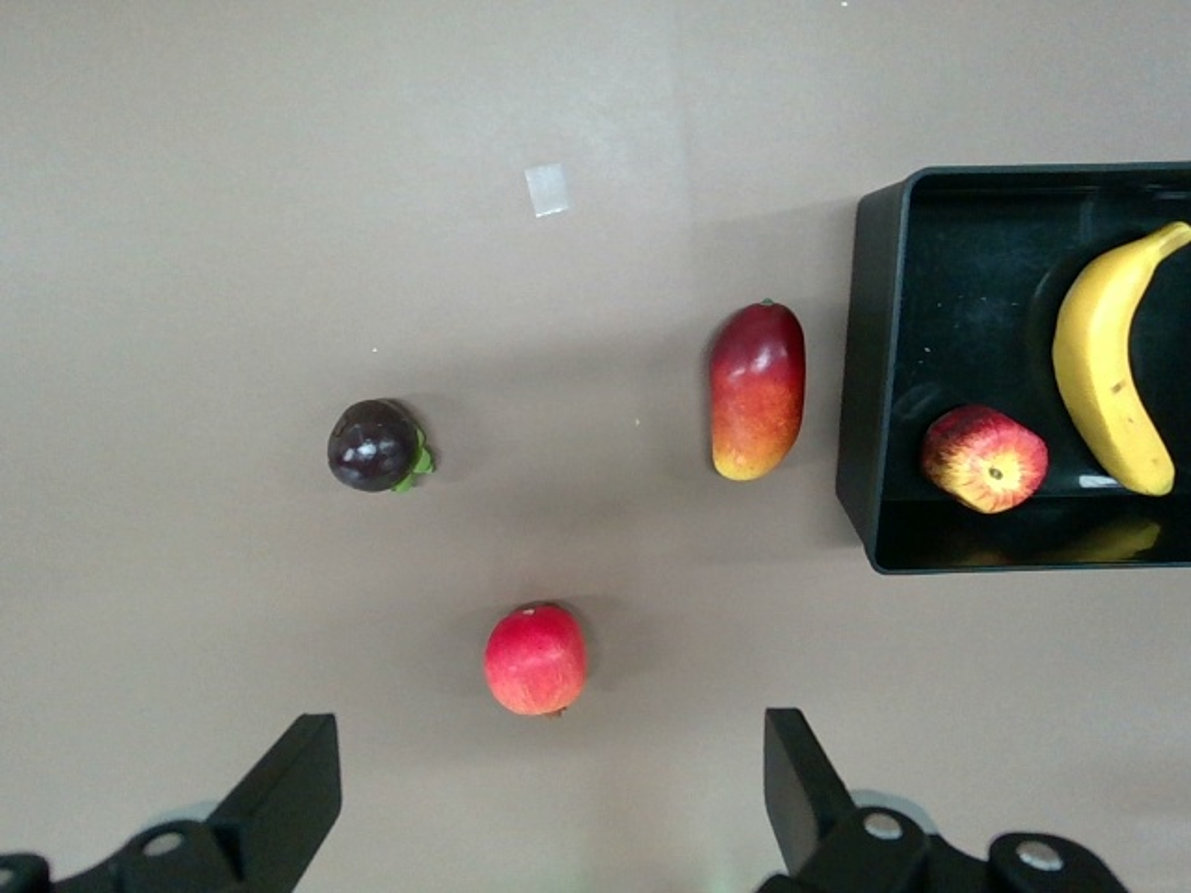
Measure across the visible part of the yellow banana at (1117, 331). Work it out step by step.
True size ≈ 15.7 cm
Endpoints: (1108, 470), (1124, 244)
Size in pixels = √((1124 − 1108)² + (470 − 244)²) = 227 px
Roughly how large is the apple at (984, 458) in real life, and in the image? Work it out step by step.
True size ≈ 7.5 cm
Endpoints: (933, 424), (1033, 491)
Size in pixels = √((1033 − 933)² + (491 − 424)²) = 120 px
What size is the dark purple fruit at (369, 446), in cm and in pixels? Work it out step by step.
True size ≈ 6.1 cm
Endpoints: (329, 451), (423, 440)
Size in pixels = √((423 − 329)² + (451 − 440)²) = 95 px
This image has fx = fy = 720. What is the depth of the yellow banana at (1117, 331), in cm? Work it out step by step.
Depth = focal length × true size ÷ size in pixels = 720 × 15.7 ÷ 227 = 49.8 cm
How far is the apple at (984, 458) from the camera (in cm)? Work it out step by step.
Depth = focal length × true size ÷ size in pixels = 720 × 7.5 ÷ 120 = 45.0 cm
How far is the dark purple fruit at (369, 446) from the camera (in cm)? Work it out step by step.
Depth = focal length × true size ÷ size in pixels = 720 × 6.1 ÷ 95 = 46.2 cm
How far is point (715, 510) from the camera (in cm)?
54.5
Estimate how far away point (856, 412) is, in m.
0.48
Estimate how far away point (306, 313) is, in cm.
49.6
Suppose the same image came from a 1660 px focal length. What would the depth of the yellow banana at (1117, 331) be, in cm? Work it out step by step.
Depth = focal length × true size ÷ size in pixels = 1660 × 15.7 ÷ 227 = 114.8 cm
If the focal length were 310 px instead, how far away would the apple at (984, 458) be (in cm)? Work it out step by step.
Depth = focal length × true size ÷ size in pixels = 310 × 7.5 ÷ 120 = 19.4 cm
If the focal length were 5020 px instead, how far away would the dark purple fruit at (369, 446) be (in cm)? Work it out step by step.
Depth = focal length × true size ÷ size in pixels = 5020 × 6.1 ÷ 95 = 322.3 cm
